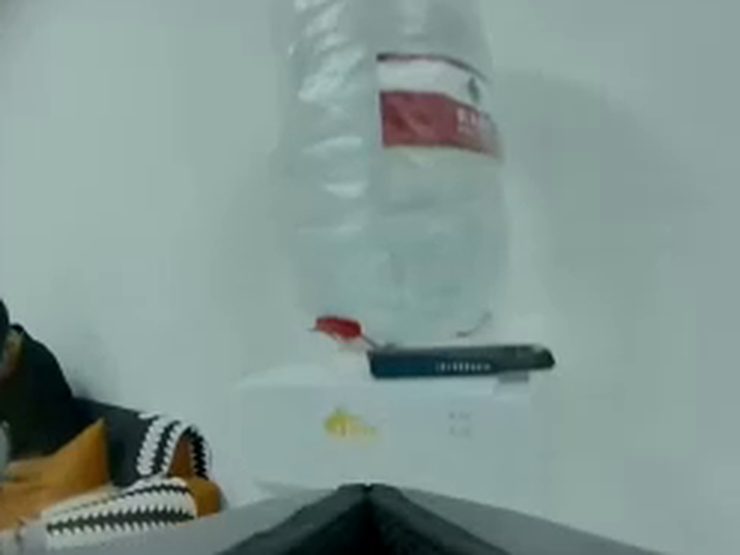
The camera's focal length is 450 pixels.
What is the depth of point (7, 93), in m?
1.428
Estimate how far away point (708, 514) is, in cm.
50.8
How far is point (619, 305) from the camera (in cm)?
58.1
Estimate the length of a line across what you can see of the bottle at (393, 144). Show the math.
True size ≈ 23.7 cm
Edges: (281, 154), (495, 136)
Size in pixels = √((495 − 281)² + (154 − 136)²) = 215 px
